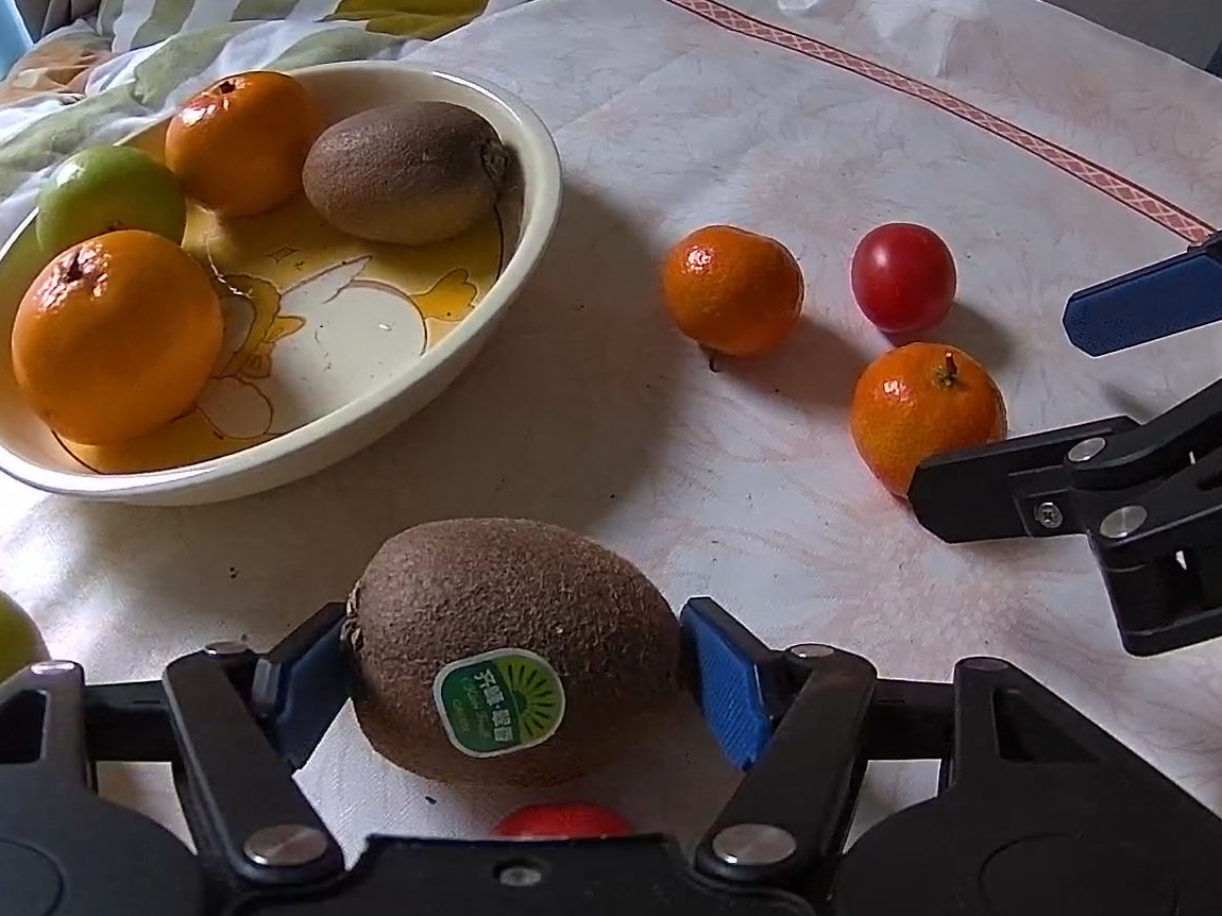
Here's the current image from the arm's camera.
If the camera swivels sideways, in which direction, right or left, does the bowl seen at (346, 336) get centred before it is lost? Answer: left
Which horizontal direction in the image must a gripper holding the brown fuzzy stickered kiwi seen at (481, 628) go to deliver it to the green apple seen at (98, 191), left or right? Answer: left
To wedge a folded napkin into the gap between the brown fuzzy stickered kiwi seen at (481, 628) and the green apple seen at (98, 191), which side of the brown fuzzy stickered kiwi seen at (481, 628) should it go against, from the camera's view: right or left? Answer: left
